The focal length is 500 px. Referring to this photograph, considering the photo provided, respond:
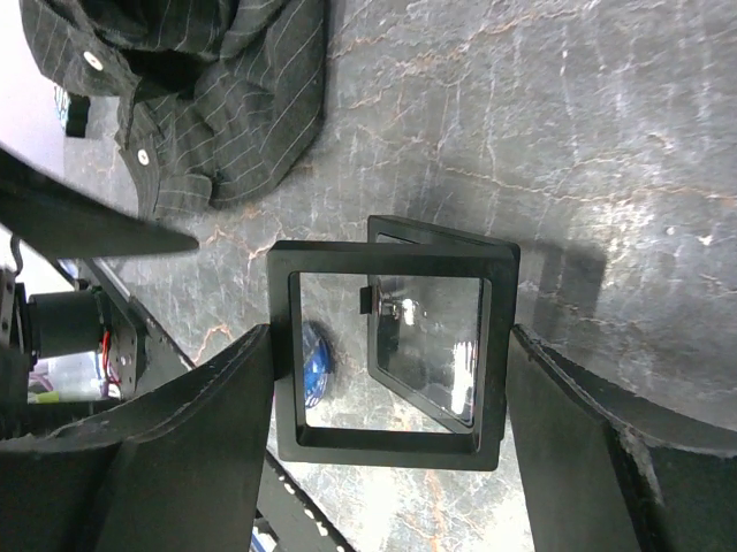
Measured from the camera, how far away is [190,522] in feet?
0.268

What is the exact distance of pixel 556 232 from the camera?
0.155 metres

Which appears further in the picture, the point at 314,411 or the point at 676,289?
the point at 314,411

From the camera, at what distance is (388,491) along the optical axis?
22.4 centimetres

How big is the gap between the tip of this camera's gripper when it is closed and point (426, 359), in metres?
0.018

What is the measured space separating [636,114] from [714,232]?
0.128 feet

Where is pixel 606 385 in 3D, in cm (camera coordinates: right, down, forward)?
(4.6, 2.1, 9.4)

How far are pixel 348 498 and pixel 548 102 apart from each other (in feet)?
0.661

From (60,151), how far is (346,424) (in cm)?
71.0

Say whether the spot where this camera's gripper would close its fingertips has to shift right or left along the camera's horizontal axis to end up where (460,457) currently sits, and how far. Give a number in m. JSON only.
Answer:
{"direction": "right", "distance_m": 0.021}

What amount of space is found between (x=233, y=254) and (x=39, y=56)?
19.7cm

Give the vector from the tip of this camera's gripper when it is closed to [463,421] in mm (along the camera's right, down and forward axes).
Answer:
(23, 29, 8)

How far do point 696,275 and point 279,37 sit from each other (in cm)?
19.3

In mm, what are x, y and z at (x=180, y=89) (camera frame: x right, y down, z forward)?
(-119, -119, 323)

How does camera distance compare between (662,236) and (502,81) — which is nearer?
(662,236)

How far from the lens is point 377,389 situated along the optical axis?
0.578ft

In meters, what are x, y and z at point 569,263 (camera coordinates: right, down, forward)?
(0.063, -0.004, 0.152)

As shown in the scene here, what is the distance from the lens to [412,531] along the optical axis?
215 millimetres

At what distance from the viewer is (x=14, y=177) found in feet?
0.683

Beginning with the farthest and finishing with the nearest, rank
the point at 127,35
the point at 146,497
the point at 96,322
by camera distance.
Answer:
the point at 96,322 → the point at 127,35 → the point at 146,497

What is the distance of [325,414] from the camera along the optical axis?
18.1cm

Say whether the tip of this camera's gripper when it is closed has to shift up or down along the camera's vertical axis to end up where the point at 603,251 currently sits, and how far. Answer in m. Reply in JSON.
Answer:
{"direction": "up", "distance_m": 0.025}

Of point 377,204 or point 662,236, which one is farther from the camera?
point 377,204

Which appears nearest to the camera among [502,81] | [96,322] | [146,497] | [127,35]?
[146,497]

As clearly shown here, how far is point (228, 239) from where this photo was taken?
12.70 inches

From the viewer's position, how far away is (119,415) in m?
0.085

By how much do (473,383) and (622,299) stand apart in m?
0.050
